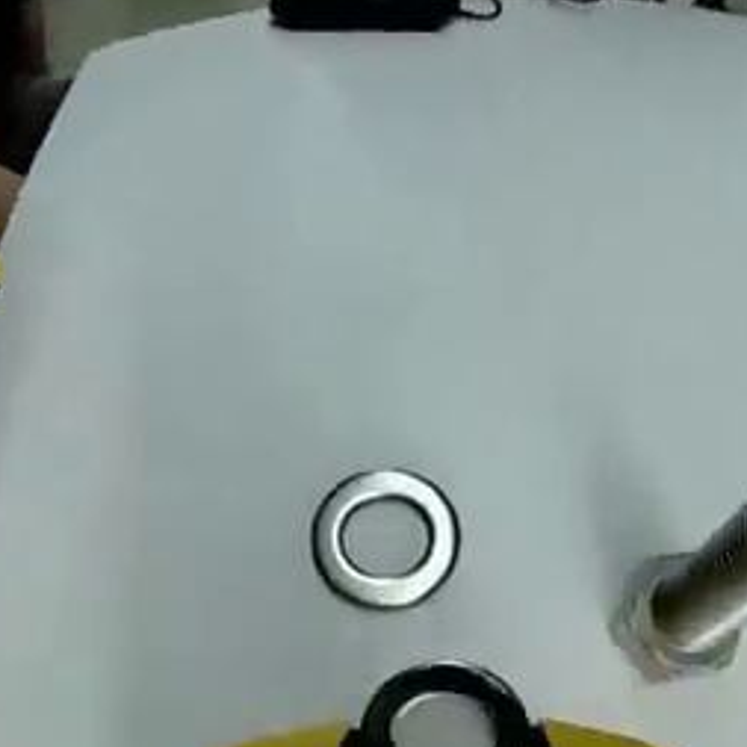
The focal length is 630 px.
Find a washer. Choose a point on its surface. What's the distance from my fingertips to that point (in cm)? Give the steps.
Where the fingertips would meet: pixel (469, 710), depth ≈ 12.8 cm
Washer: pixel (379, 591), depth ≈ 14.7 cm
Ahead = object depth - fingertip depth = 14.7 - 12.8 = 1.9 cm
Right of the fingertips ≈ -2.0 cm
Down from the fingertips ≈ -2.3 cm
Distance = √(ahead² + right² + down²) = √(1.9² + (-2.0)² + (-2.3)²) = 3.6 cm
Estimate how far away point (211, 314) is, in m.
0.191
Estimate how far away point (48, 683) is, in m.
0.133
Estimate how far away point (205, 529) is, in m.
0.155
